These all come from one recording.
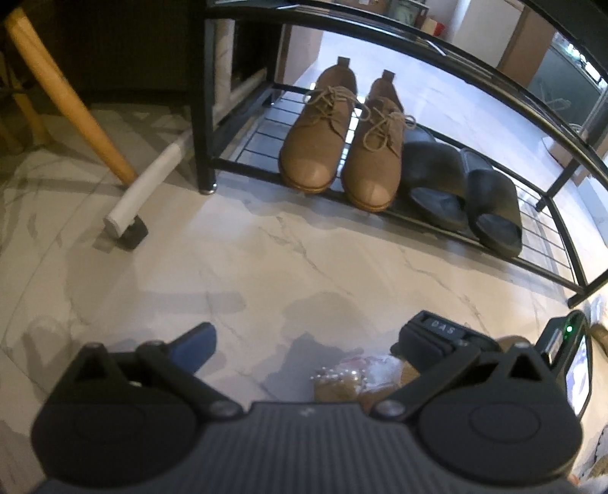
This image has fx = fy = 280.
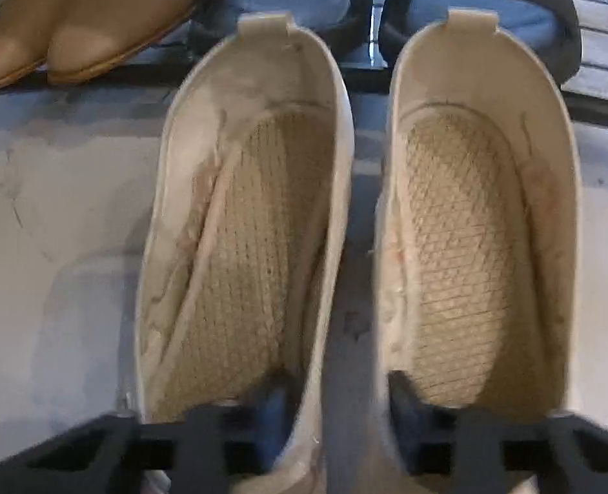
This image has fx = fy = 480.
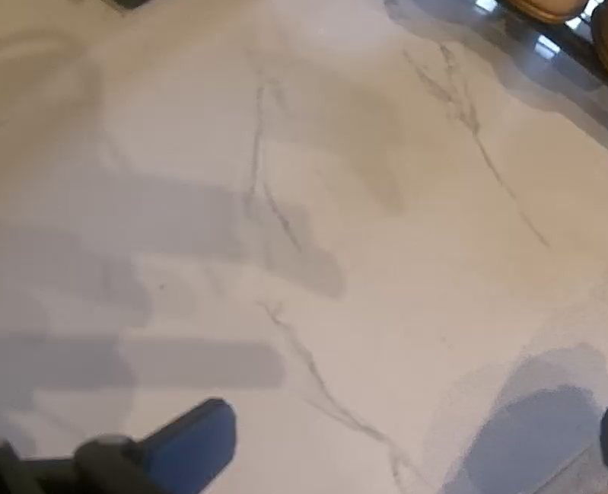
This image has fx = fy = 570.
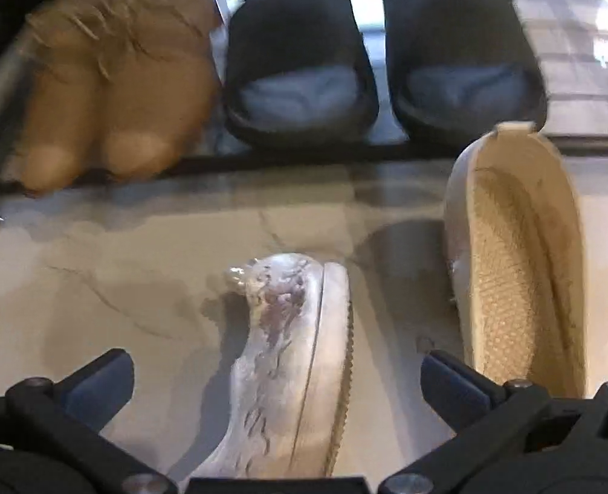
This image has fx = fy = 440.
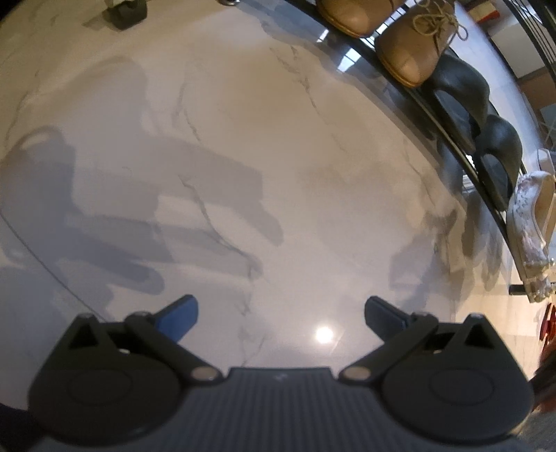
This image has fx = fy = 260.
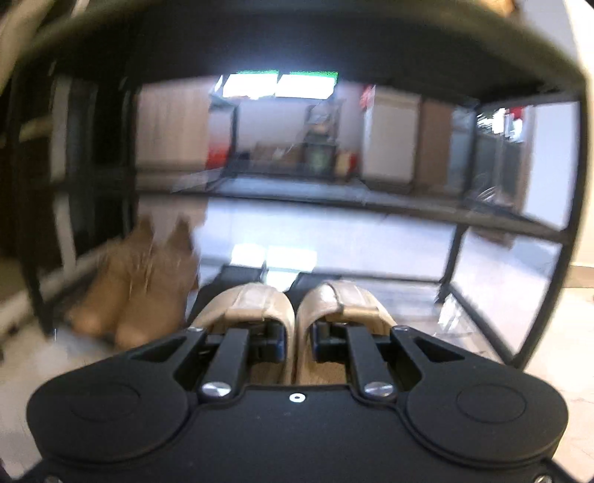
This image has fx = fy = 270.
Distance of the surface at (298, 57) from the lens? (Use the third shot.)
Maybe 313 mm.
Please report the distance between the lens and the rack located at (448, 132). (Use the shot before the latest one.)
Roughly 249 mm from the viewpoint.
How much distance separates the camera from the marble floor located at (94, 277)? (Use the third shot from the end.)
It's roughly 324 mm from the lens.
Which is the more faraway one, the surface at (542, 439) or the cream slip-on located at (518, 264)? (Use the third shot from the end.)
The cream slip-on located at (518, 264), I'd say.
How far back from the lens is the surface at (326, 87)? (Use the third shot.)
It's 307 mm away.
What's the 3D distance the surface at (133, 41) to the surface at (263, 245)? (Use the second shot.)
Roughly 180 mm in a straight line.
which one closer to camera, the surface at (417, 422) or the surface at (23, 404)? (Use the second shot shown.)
It's the surface at (417, 422).
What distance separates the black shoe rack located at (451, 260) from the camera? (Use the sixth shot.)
About 537 mm.
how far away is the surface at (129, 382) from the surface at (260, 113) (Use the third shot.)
Best guess: 150 mm.
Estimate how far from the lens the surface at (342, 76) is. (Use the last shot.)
I'd say 405 mm.
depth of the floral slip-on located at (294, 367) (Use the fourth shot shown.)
The camera is 180 mm from the floral slip-on located at (294, 367).
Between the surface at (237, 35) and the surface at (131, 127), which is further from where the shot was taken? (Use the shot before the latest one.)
The surface at (237, 35) is more distant.
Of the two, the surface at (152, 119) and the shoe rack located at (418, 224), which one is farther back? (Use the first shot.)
The surface at (152, 119), it's more distant.
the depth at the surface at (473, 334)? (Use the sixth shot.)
Looks like 443 mm.
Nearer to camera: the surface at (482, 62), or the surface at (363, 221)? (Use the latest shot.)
The surface at (482, 62) is in front.
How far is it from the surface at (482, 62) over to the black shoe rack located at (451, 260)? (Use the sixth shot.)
approx 416 mm
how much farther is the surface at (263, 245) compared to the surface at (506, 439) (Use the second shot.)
76 mm farther.
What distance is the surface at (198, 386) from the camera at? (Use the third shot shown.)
About 232 mm.
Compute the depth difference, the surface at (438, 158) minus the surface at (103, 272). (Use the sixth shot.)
Just about 1924 mm.
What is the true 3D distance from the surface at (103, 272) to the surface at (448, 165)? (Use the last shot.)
About 2711 mm apart.
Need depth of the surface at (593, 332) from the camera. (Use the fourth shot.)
I'd say 240 mm.
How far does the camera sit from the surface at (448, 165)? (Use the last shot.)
2275 mm from the camera.
